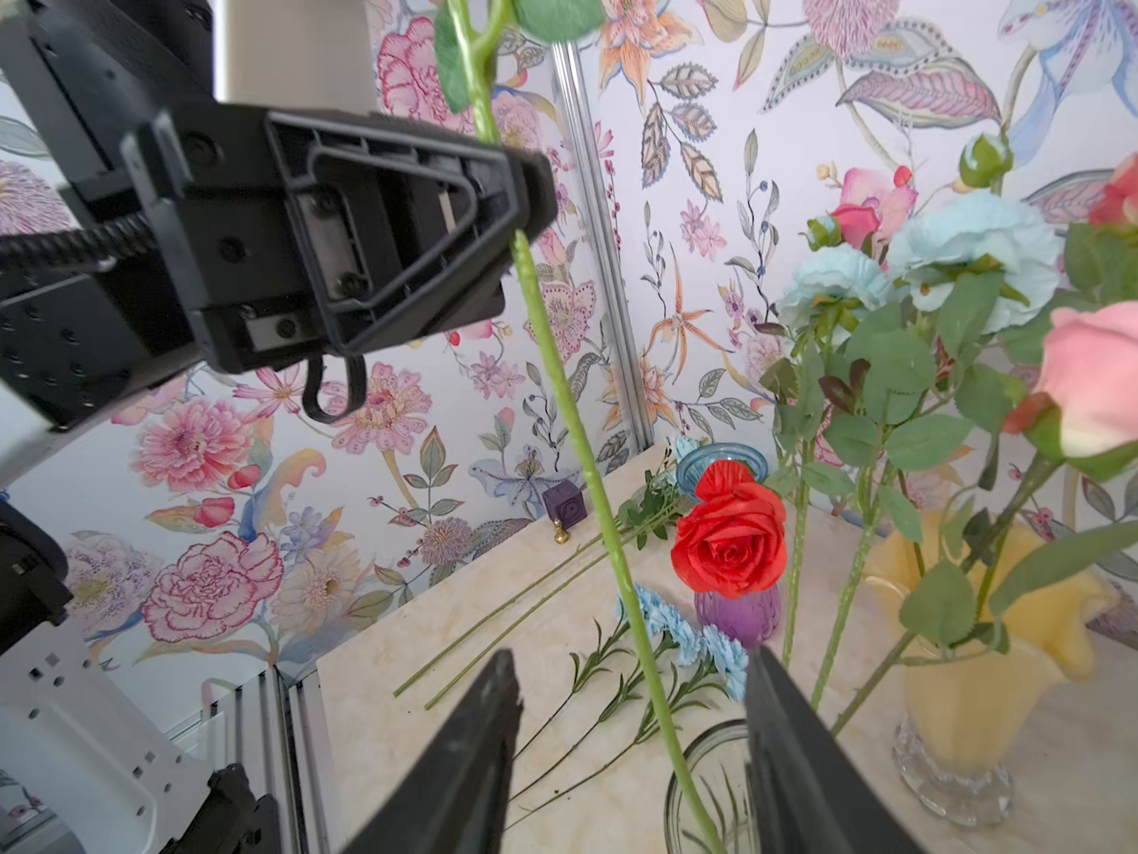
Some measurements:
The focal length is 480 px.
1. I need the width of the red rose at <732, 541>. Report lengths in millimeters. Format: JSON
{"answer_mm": 68}
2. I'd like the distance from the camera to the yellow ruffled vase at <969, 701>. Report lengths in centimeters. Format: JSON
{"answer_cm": 33.7}
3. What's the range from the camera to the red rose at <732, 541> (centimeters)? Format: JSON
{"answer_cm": 31.1}
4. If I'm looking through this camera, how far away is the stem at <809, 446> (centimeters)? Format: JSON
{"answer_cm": 31.0}
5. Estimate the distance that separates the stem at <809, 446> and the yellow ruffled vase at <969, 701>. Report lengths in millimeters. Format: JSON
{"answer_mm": 213}
